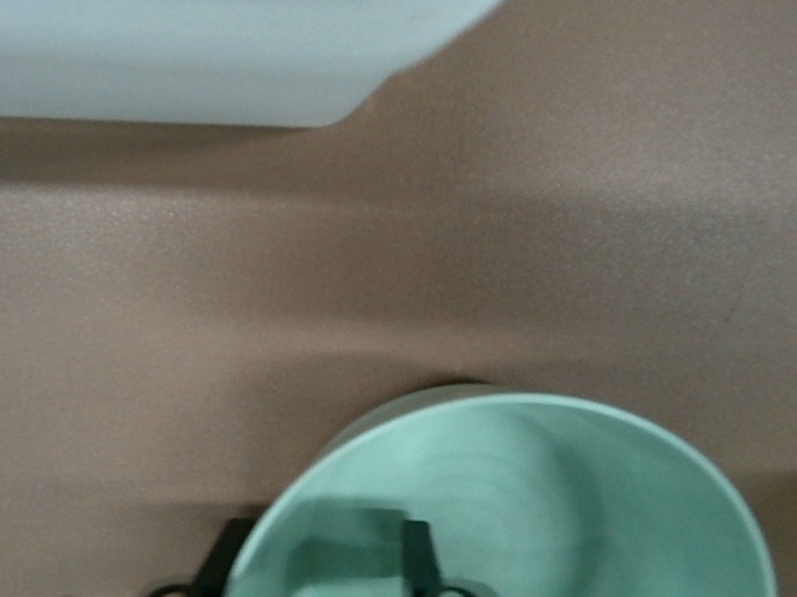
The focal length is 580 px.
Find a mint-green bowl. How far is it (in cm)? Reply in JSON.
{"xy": [551, 497], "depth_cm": 15.1}
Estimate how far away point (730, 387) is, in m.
0.156
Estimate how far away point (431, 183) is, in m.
0.140
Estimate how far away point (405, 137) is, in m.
0.137
